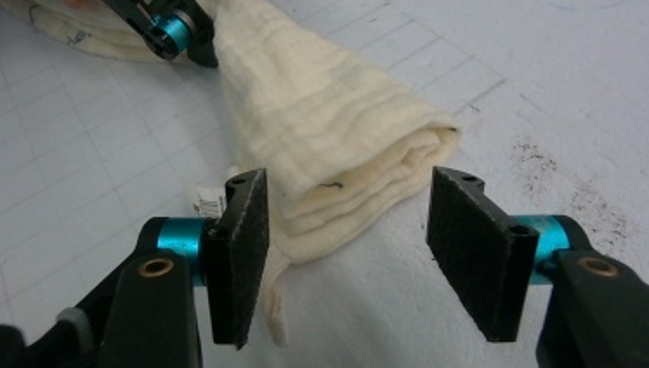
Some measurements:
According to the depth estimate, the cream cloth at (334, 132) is 12.2 centimetres from the camera.
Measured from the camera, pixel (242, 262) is 7.2 centimetres away.
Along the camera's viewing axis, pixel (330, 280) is 13.0 centimetres out.
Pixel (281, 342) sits 11.9 centimetres from the camera.
